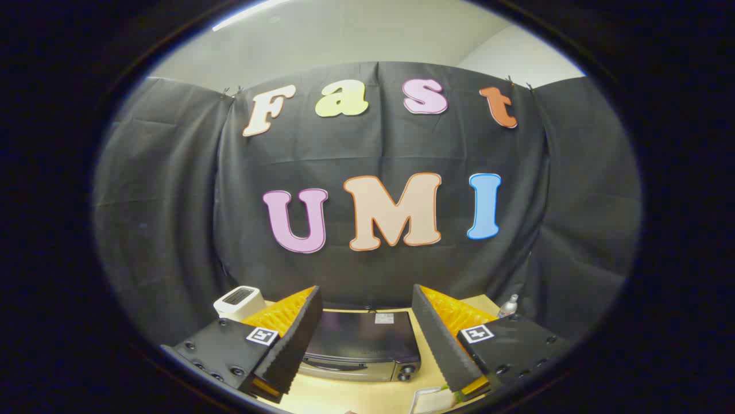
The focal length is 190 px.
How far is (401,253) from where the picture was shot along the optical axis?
0.724m

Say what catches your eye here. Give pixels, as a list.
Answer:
- white dish [428,401]
- pale wooden table [344,397]

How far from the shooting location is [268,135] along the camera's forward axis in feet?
2.249

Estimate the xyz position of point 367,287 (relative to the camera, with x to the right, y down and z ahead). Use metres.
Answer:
(-0.016, 0.357, 0.755)

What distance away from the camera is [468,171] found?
666mm

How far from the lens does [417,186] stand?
2.225 feet

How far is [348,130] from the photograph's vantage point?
669 mm

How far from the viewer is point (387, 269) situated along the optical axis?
0.737 m

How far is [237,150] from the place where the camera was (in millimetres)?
699

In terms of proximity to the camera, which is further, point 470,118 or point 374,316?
point 470,118

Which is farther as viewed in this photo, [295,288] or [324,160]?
[295,288]

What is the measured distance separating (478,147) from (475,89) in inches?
14.89

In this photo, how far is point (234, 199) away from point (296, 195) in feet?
1.170

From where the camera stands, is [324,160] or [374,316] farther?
[324,160]

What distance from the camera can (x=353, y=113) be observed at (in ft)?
2.166

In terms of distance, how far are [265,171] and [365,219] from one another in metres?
0.500

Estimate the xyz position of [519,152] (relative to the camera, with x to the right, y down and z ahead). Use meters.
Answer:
(0.705, -0.341, 0.635)

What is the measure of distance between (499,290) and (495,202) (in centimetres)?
53.5
